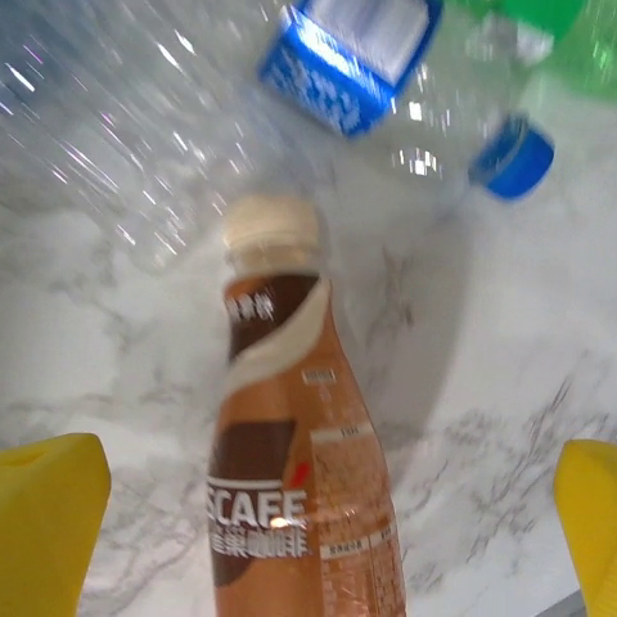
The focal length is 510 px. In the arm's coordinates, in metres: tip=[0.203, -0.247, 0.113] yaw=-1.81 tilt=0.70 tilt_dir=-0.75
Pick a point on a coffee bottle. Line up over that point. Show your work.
Coffee bottle: pixel (300, 507)
Where the gripper would land: (261, 422)
Offset right in the image ≈ 0.010 m
Offset up in the image ≈ -0.022 m
Image right, in the arm's axes = (cos(yaw), sin(yaw)) = (cos(-1.81), sin(-1.81)) = (-0.237, -0.972)
Image up, in the arm's axes = (-sin(yaw), cos(yaw)) = (0.972, -0.237)
Move = offset right × image right + offset up × image up = 0.010 × (-0.237, -0.972) + (-0.022) × (0.972, -0.237) = (-0.024, -0.005) m
Goal = tip + move = (0.203, -0.247) + (-0.024, -0.005) = (0.179, -0.252) m
Distance to move = √((-0.024)² + (-0.005)²) = 0.025 m
Already lined up (within 0.02 m)? 0.025 ≥ 0.02, so no
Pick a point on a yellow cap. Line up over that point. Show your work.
Yellow cap: pixel (260, 219)
Where the gripper would land: (261, 422)
Offset right in the image ≈ 0.002 m
Offset up in the image ≈ 0.063 m
Image right, in the arm's axes = (cos(yaw), sin(yaw)) = (cos(-1.81), sin(-1.81)) = (-0.237, -0.972)
Image up, in the arm's axes = (-sin(yaw), cos(yaw)) = (0.972, -0.237)
Move = offset right × image right + offset up × image up = 0.002 × (-0.237, -0.972) + 0.063 × (0.972, -0.237) = (0.061, -0.017) m
Goal = tip + move = (0.203, -0.247) + (0.061, -0.017) = (0.264, -0.264) m
Distance to move = √(0.061² + (-0.017)²) = 0.063 m
Already lined up (within 0.02 m)? 0.063 ≥ 0.02, so no
